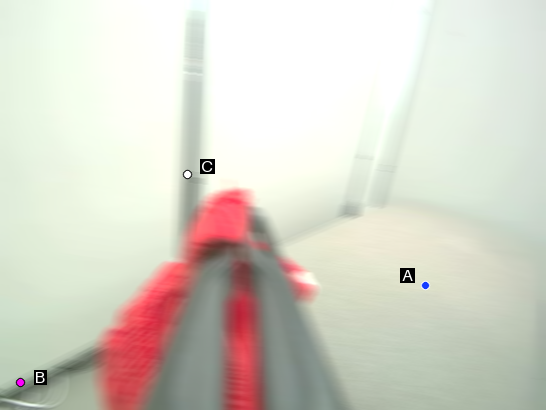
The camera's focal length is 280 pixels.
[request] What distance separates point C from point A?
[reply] About 63.5 centimeters
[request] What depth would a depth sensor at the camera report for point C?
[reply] About 74.4 centimeters
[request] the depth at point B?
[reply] About 56.7 centimeters
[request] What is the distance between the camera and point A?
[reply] About 64.8 centimeters
